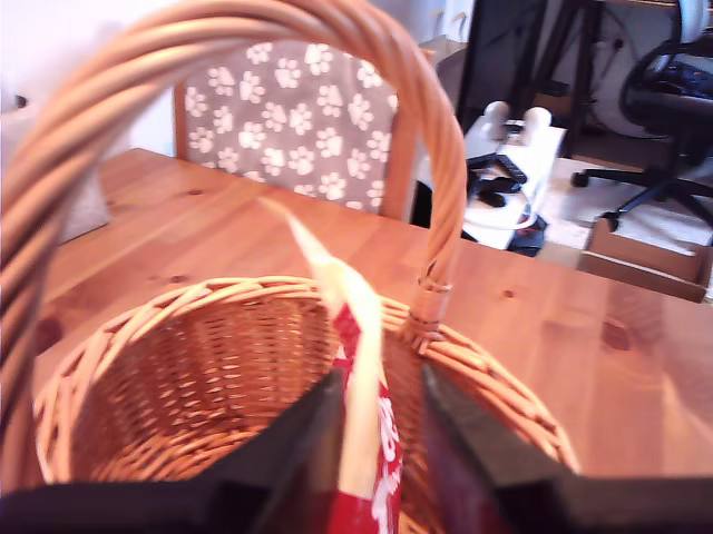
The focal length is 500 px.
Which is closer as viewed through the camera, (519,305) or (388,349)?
(388,349)

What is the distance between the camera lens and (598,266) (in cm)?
169.6

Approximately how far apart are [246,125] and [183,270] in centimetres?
22.5

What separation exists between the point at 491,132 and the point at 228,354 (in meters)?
1.683

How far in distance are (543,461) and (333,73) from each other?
1.674 ft

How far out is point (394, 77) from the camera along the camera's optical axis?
152 mm

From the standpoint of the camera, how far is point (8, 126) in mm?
410

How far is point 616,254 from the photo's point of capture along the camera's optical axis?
1713 millimetres

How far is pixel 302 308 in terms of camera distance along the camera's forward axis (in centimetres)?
25.9

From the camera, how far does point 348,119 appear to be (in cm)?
54.3

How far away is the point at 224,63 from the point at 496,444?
23.42 inches

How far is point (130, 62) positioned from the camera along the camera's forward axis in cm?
11.2

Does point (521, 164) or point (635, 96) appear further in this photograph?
point (635, 96)

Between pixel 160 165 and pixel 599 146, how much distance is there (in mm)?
2484

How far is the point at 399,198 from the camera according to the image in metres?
0.557

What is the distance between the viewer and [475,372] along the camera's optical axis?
221mm

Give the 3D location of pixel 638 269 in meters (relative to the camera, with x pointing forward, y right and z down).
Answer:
(1.661, 0.900, -0.011)

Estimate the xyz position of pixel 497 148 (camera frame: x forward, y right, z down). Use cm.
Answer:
(167.1, 44.1, -41.3)

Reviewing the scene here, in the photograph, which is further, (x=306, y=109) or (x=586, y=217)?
(x=586, y=217)

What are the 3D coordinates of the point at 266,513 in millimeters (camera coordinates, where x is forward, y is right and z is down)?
(72, -14, 34)

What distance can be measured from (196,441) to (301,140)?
0.385 meters

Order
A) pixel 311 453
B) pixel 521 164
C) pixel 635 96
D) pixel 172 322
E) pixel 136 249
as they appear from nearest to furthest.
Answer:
1. pixel 311 453
2. pixel 172 322
3. pixel 136 249
4. pixel 521 164
5. pixel 635 96

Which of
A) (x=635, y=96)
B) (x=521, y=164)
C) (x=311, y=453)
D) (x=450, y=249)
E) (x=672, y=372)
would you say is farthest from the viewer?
(x=635, y=96)
